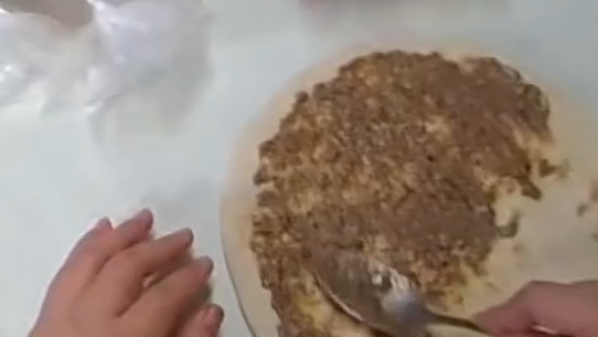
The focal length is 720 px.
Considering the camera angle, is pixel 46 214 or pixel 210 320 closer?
pixel 210 320

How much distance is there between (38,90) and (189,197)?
11.7 centimetres

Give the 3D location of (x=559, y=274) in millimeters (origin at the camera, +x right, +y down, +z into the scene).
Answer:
(139, 57, 442)

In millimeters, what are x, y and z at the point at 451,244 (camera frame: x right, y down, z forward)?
(83, 42, 440)

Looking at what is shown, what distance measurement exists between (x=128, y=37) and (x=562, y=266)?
27.7 centimetres

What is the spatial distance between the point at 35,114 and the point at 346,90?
19.4 centimetres

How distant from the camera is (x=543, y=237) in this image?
451mm

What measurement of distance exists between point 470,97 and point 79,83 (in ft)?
0.797

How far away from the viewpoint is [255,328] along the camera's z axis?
39.7cm

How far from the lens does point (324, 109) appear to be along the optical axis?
0.459m

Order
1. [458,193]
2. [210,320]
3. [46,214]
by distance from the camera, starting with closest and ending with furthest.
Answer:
[210,320] → [46,214] → [458,193]

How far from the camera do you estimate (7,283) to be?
0.387 meters

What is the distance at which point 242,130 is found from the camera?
1.449 feet

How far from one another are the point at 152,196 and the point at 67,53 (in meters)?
0.105

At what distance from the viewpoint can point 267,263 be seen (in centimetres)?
41.2

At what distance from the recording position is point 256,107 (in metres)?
0.450

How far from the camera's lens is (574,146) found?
1.568ft

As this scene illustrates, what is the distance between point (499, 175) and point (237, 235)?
15.9 cm

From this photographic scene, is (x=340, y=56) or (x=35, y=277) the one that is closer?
(x=35, y=277)

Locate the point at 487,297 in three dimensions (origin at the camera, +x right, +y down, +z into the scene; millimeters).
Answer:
(98, 70, 429)

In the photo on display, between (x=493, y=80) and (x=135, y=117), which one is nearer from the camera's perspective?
(x=135, y=117)

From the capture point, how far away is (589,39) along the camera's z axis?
58.6cm

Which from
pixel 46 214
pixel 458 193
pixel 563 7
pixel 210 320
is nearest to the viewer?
pixel 210 320
